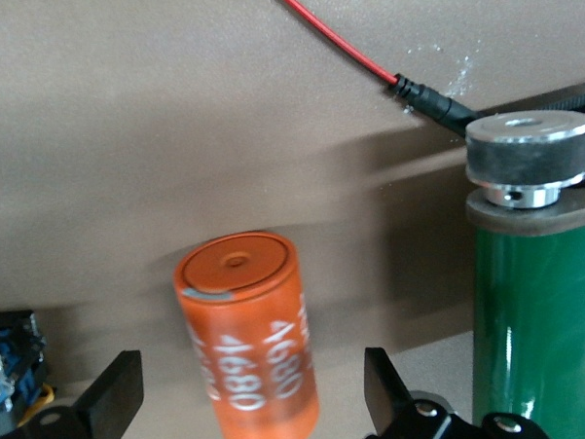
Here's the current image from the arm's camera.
fingertip-to-orange cylinder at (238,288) distance (centimeters): 5.2
